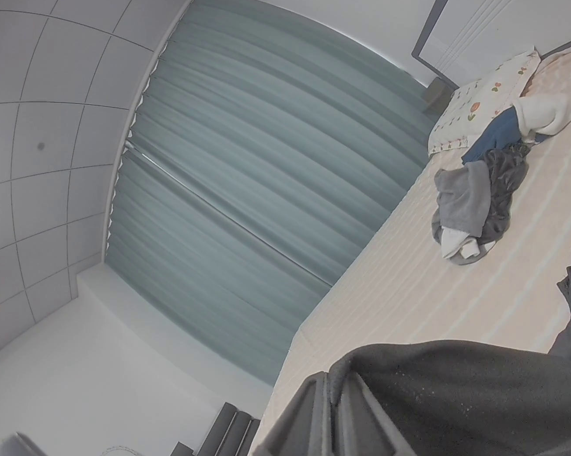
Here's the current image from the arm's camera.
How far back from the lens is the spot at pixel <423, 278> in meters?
0.52 metres
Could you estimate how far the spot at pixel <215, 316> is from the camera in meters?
2.36 metres
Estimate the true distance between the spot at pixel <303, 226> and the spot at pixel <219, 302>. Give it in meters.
1.24 metres
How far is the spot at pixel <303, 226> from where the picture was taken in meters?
1.83 metres
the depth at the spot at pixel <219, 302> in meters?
2.29 metres
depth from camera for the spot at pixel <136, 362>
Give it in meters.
2.20 metres
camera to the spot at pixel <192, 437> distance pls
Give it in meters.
1.76 metres
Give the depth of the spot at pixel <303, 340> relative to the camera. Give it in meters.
1.30 metres
